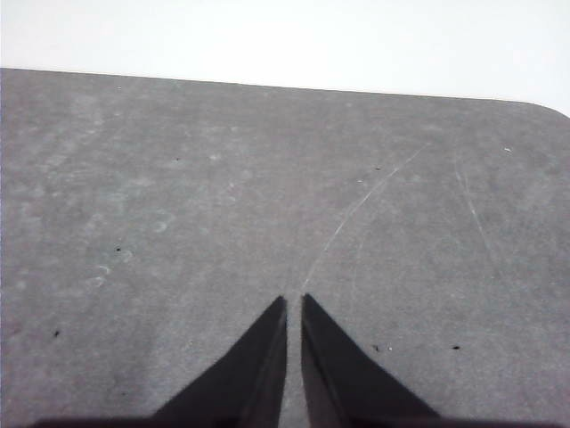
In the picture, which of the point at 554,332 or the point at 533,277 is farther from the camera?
the point at 533,277

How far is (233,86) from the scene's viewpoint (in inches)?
26.34

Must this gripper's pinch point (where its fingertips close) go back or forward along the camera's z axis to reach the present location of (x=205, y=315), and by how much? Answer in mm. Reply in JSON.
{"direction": "forward", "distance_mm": 144}

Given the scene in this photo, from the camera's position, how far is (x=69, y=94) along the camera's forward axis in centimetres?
57.5

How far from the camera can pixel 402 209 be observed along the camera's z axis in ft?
1.309

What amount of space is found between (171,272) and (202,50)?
0.469 metres

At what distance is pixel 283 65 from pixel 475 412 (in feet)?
1.892

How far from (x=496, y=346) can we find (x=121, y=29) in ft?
2.149

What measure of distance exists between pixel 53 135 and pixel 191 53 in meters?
0.276

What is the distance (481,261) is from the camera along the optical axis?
0.341 metres

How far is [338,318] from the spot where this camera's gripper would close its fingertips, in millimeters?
160

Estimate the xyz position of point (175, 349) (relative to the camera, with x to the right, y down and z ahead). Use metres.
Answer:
(-0.070, 0.083, 0.244)

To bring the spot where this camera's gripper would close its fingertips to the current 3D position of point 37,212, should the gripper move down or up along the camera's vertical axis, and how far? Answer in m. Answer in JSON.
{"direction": "up", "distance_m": 0.030}

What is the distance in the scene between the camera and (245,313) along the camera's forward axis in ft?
0.892

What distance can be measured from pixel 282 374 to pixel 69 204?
1.041 feet

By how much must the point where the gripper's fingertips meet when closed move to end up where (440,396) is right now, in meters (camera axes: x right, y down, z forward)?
(0.085, 0.077, 0.111)

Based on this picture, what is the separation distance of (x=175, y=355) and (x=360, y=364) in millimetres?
187

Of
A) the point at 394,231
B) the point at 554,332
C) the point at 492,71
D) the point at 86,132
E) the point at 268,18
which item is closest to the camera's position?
the point at 554,332

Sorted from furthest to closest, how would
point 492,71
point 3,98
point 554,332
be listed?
1. point 492,71
2. point 3,98
3. point 554,332

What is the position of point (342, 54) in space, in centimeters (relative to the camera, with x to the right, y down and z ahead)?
(8.2, -25.8, 65.7)

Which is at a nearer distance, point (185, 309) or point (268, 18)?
point (185, 309)

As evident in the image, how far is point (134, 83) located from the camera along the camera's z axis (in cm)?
63.7

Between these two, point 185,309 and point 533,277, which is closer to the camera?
point 185,309

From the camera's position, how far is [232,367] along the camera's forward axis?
0.081 meters

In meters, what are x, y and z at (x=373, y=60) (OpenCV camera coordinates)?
(0.134, -0.251, 0.662)

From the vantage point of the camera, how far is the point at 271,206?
15.07 inches

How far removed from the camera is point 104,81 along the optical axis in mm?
633
